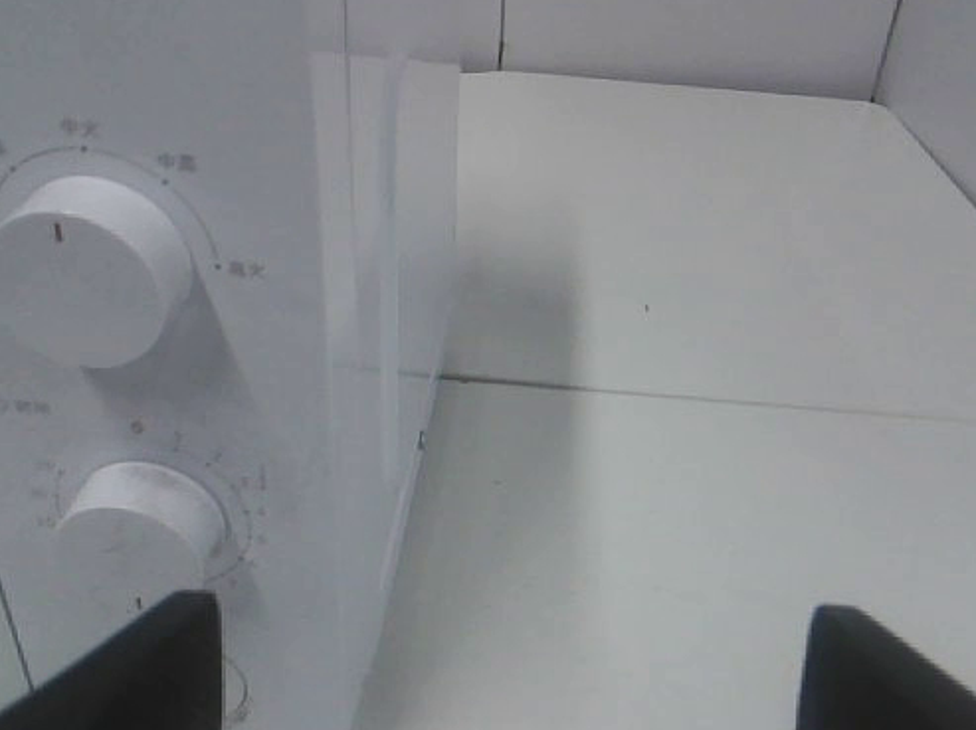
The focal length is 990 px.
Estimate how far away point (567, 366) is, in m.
0.530
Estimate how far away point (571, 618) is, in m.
0.379
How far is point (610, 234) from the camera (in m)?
0.678
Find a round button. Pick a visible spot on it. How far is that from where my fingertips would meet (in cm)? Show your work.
Where the fingertips would meet: pixel (525, 667), depth ≈ 12.0 cm
Round button: pixel (90, 268), depth ≈ 19.8 cm
Ahead = object depth - fingertip depth = 19.8 - 12.0 = 7.8 cm
Right of the fingertips ≈ -8.6 cm
Down from the fingertips ≈ -6.0 cm
Straight-line distance = √(ahead² + right² + down²) = √(7.8² + (-8.6)² + (-6.0)²) = 13.1 cm
